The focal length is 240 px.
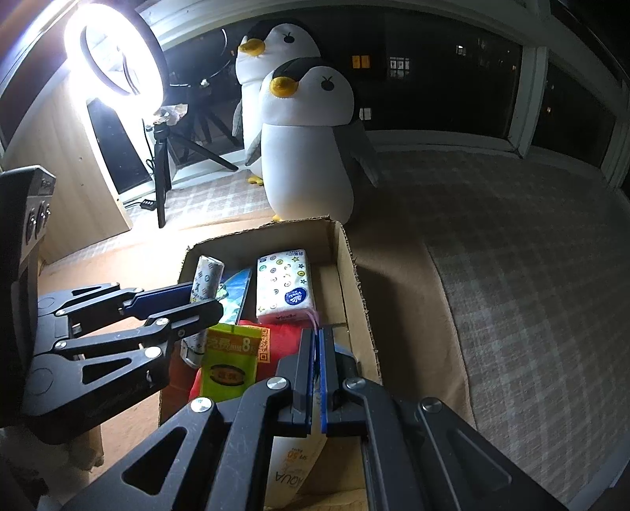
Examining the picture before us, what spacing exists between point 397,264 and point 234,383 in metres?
0.22

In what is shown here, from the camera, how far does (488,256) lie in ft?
0.88

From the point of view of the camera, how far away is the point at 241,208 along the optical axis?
0.38 m

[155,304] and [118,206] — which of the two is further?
[118,206]

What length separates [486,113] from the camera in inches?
15.23

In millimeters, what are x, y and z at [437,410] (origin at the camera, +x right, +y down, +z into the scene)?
(38, 43, 61)

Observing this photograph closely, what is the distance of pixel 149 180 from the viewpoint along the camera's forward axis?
1.603 ft

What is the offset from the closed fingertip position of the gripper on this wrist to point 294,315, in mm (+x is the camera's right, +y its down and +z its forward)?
(-21, 2, 93)

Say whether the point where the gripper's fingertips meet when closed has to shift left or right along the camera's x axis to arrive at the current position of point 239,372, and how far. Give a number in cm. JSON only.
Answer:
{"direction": "left", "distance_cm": 5.9}

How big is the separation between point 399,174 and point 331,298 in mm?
274

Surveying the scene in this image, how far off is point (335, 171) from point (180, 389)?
260mm

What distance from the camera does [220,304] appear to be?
0.499ft

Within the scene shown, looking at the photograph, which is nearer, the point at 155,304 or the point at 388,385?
the point at 155,304

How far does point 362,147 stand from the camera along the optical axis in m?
0.23

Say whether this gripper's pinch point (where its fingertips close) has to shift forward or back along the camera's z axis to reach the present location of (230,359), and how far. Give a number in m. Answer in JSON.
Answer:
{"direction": "forward", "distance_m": 0.037}

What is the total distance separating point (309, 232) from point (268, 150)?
10.4 centimetres

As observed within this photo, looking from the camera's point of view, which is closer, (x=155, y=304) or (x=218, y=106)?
(x=155, y=304)

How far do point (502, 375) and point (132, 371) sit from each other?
11.85 inches

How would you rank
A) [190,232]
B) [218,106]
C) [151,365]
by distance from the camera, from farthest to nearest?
[218,106], [190,232], [151,365]

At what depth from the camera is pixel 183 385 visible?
0.18 meters

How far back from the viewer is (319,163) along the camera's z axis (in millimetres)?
224

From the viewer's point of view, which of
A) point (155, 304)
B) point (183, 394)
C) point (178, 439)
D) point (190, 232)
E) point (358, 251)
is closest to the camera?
point (178, 439)

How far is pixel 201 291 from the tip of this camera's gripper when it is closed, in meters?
0.09

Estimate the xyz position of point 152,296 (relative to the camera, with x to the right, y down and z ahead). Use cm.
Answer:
(-11.1, 1.6, 13.8)

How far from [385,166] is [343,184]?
21.4cm

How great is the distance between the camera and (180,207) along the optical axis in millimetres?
422

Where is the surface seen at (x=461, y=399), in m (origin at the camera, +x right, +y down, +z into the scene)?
(0.139, 0.121, 0.180)
